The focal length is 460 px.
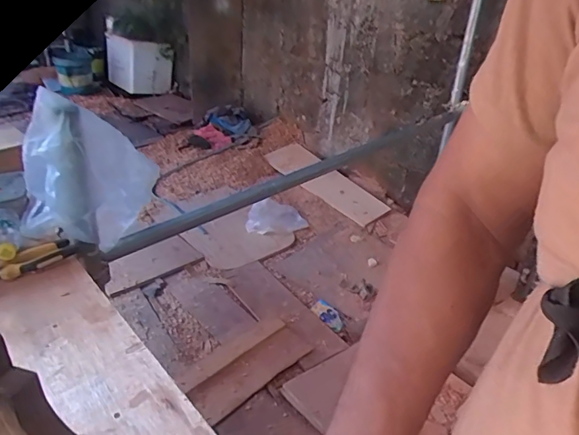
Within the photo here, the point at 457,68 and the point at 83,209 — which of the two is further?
the point at 457,68

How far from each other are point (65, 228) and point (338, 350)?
3.470 ft

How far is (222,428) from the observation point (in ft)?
4.39

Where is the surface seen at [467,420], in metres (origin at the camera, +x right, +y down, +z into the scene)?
(0.107, 0.122, 0.275)

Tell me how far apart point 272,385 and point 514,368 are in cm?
136.2

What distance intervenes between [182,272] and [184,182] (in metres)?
0.75

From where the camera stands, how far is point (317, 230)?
230.2 centimetres

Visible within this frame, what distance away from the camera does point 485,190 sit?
30.1 centimetres

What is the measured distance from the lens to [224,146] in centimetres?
291.5

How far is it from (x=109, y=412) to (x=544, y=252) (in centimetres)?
56.1

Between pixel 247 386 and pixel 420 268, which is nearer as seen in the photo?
pixel 420 268

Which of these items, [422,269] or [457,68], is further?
[457,68]

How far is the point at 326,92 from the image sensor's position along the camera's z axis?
269.0 cm

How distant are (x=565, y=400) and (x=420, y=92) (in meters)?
2.23

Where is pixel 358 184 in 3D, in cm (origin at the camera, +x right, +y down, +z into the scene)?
(40.0, -19.3, 264.3)

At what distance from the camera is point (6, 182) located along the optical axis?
1064 millimetres

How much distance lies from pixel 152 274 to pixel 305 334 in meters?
0.73

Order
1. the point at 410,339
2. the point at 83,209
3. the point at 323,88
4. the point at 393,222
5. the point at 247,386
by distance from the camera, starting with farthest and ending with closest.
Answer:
the point at 323,88, the point at 393,222, the point at 247,386, the point at 83,209, the point at 410,339

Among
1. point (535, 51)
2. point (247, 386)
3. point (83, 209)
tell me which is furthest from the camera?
point (247, 386)

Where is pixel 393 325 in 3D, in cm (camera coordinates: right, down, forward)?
(7.5, 7.8, 33.0)

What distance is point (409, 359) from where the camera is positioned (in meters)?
0.32

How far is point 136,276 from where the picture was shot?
6.344ft

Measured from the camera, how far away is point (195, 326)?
67.85 inches
